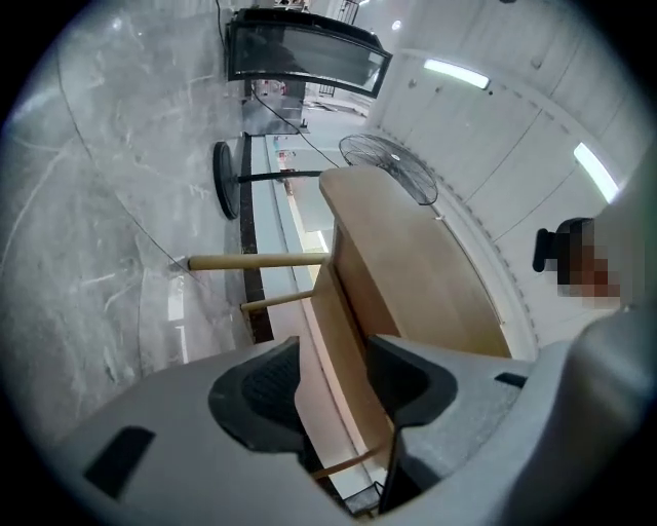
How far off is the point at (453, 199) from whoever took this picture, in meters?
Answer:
1.863
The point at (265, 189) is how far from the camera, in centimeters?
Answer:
122.2
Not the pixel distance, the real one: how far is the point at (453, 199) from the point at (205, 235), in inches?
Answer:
110.1
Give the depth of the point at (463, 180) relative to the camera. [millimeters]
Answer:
1758
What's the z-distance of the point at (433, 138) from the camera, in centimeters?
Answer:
193.0
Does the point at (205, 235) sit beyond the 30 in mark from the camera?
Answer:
no
